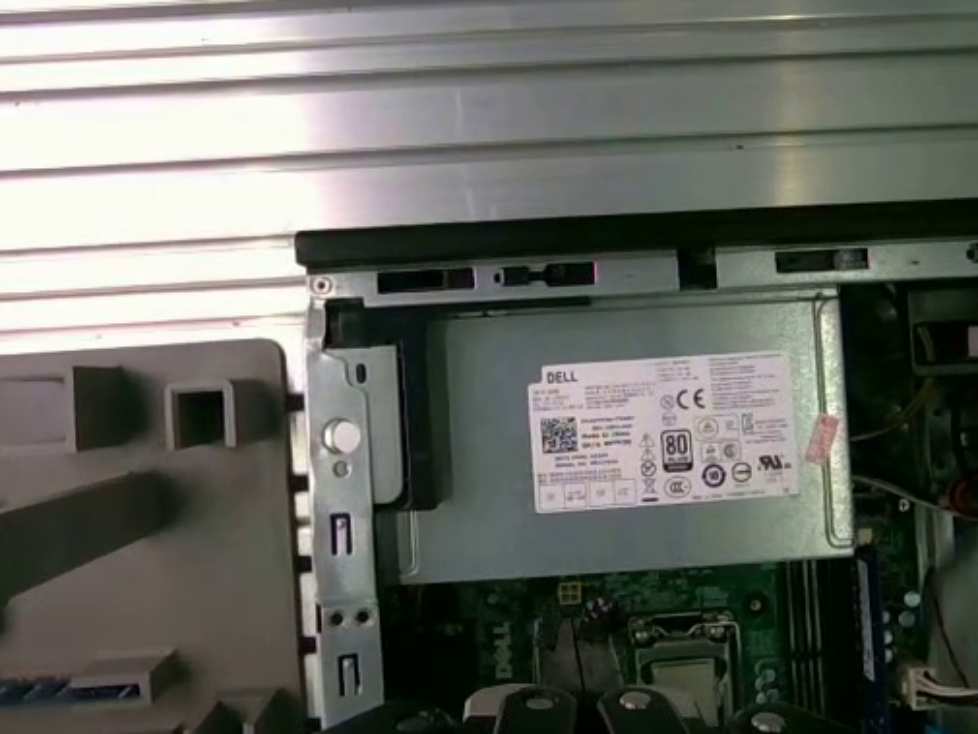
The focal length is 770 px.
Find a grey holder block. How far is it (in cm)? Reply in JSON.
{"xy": [72, 411], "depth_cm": 33.0}
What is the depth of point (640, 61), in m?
0.386
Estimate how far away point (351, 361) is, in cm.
20.9
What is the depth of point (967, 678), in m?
0.368
